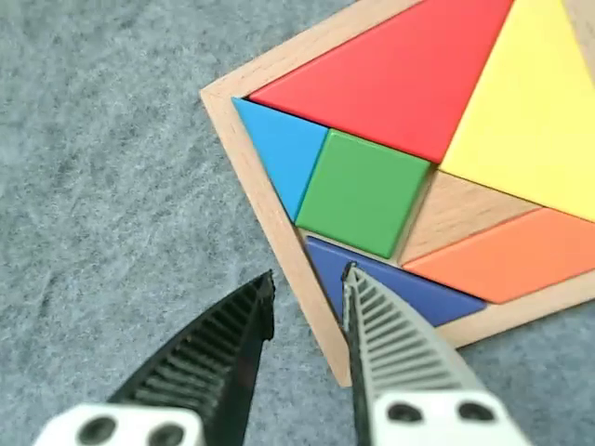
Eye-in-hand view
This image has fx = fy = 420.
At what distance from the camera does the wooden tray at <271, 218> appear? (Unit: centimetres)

14.9cm

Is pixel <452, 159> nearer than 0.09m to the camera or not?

no

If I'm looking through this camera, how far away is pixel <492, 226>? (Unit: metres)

0.136m

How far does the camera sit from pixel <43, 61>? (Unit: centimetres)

16.3cm

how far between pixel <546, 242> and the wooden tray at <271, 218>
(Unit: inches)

3.5in

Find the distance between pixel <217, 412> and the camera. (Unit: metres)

0.079m

